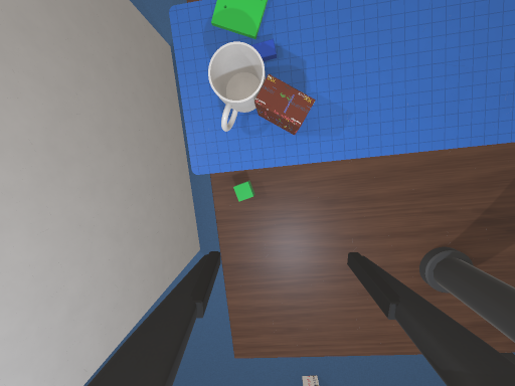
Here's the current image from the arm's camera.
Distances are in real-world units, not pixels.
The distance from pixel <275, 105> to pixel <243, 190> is 16.7 cm.
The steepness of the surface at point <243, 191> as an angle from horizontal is 1 deg.
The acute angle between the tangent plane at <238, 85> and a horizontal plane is 0 deg.
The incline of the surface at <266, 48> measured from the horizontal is 0 deg.
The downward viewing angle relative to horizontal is 81 deg.
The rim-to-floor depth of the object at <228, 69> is 8.6 cm.
